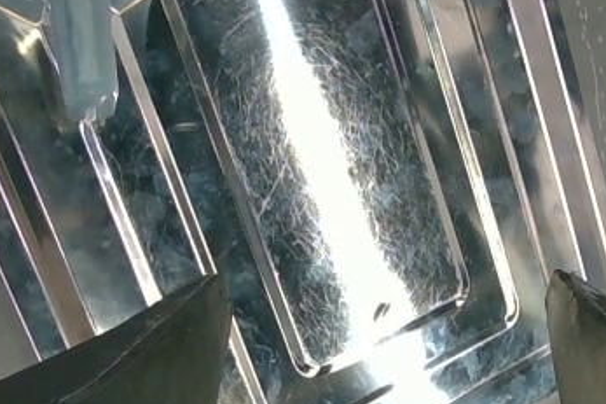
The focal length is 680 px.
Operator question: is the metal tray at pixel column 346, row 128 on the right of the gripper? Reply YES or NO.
NO
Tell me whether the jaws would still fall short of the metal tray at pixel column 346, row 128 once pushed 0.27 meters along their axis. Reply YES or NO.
NO
